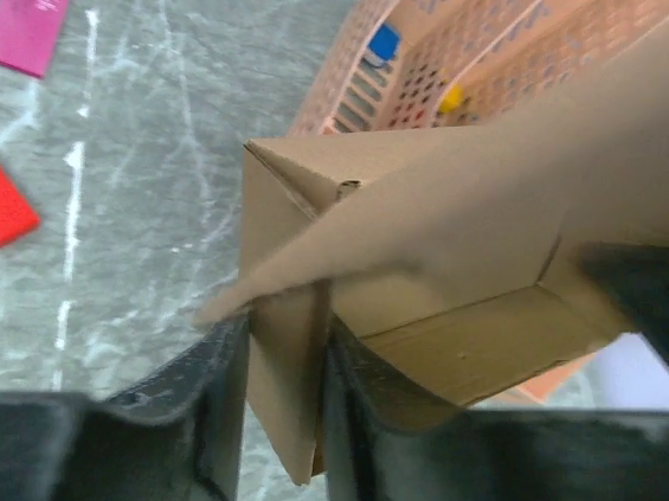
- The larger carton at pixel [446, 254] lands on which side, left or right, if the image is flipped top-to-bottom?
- Right
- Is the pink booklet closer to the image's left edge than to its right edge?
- Yes
